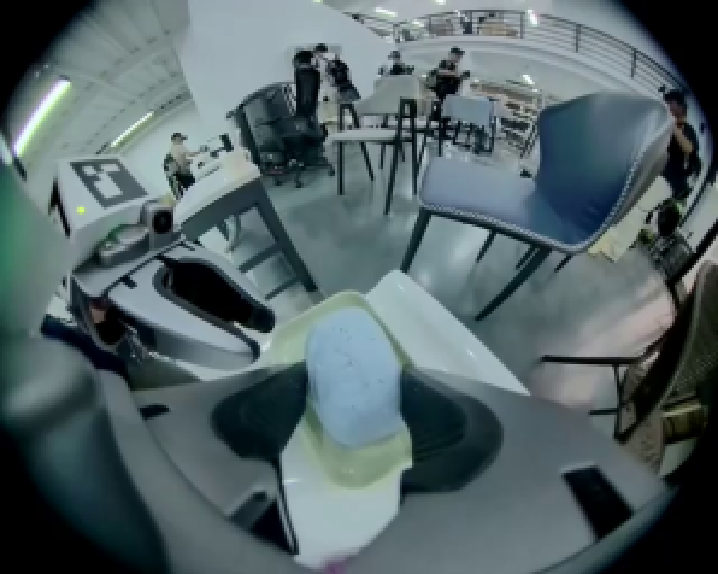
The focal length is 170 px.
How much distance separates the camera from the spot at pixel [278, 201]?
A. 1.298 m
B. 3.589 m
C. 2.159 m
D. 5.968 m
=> A. 1.298 m
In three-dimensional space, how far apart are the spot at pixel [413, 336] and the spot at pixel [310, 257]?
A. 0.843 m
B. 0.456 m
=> A. 0.843 m
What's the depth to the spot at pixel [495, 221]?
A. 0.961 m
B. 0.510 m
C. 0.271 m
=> C. 0.271 m
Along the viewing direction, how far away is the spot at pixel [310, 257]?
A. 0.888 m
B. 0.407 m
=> A. 0.888 m
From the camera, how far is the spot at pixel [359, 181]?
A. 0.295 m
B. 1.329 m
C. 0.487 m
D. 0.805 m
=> B. 1.329 m
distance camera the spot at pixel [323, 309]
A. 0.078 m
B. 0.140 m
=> B. 0.140 m
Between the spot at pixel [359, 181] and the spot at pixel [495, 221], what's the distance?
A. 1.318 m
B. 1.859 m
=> A. 1.318 m
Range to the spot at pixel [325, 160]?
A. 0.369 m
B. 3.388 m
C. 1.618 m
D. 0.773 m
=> C. 1.618 m
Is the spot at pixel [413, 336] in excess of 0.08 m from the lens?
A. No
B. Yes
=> B. Yes
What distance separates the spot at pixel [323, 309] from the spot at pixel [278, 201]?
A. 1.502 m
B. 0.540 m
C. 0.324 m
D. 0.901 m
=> A. 1.502 m
